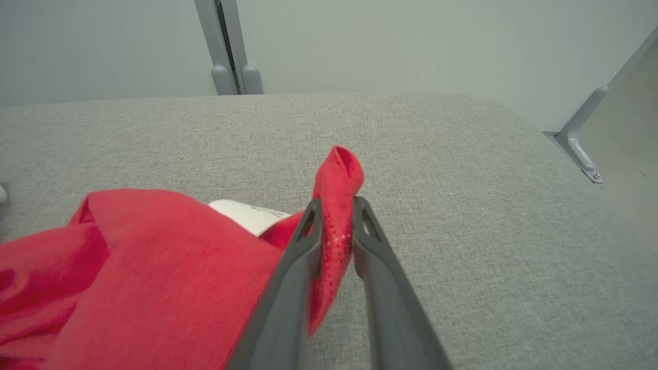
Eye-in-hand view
1. What's the depth of pixel (598, 282) in this frame? Roughly is fine. Don't use digits.
six inches
2. what depth is pixel (361, 69) at
Roughly is fine. Don't use digits.
twenty-four inches
3. I'm wondering how far pixel (212, 111) is from pixel (66, 56). Roughly is fine. Don't use digits.
twenty-two inches
4. Does the camera see pixel (496, 129) from a shorter distance than pixel (584, 348)? True or false?
false
5. From the camera, how far is pixel (212, 111)? Roughly is fine. Don't use digits.
ten inches
6. Can you tell how far pixel (66, 56) is from the camera? Roughly is fine. Don't use digits.
twenty-one inches
7. what depth is pixel (404, 129) at
Roughly is fine. Don't use digits.
ten inches
8. distance pixel (361, 69) and pixel (496, 129)
Roughly is fine. Don't use digits.
seventeen inches
